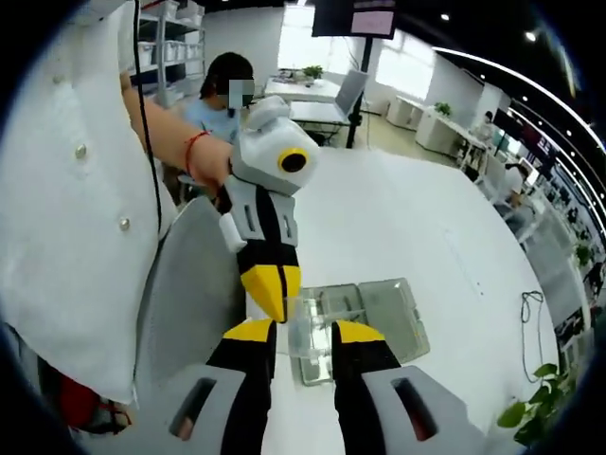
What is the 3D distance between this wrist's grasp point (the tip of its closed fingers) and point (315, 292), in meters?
0.215

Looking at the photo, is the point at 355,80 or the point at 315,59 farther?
the point at 315,59

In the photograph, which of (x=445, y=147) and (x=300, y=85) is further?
(x=445, y=147)

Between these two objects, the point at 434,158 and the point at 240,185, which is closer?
the point at 240,185

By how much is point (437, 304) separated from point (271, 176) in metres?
0.437

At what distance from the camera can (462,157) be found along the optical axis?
287.0 centimetres

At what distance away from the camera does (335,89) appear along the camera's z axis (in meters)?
2.229

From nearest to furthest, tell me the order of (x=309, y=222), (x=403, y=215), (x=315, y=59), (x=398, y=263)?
(x=398, y=263), (x=309, y=222), (x=403, y=215), (x=315, y=59)

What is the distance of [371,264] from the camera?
0.421 meters

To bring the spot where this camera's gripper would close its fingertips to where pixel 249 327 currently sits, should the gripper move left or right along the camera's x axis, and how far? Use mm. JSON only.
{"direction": "left", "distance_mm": 32}

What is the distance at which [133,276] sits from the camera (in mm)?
149

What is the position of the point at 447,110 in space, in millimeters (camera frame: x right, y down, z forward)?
(2989, -2516, 2774)

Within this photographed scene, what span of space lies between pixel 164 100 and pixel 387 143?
3214 millimetres

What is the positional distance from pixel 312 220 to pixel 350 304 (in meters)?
0.230

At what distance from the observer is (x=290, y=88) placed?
193.4 cm

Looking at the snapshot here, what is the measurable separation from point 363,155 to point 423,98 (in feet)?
16.385

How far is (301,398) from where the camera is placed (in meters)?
0.234

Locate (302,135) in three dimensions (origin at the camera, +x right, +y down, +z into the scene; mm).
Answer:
(-1, -86, 164)

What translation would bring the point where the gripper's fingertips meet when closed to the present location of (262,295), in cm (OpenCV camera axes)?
(-3.5, -1.3, 1.9)

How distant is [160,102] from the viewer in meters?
1.284

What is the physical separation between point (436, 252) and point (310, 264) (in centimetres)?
35.8

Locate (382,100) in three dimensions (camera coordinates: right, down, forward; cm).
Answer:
(189.9, -318.3, 381.5)

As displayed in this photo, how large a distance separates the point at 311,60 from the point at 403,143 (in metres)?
2.730

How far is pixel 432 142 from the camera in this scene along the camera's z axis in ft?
9.680

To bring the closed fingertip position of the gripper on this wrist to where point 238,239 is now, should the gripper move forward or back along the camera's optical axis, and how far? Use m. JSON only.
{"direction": "forward", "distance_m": 0.026}

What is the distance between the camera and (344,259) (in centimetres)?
42.6

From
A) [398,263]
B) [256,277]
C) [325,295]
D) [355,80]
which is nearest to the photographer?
[256,277]
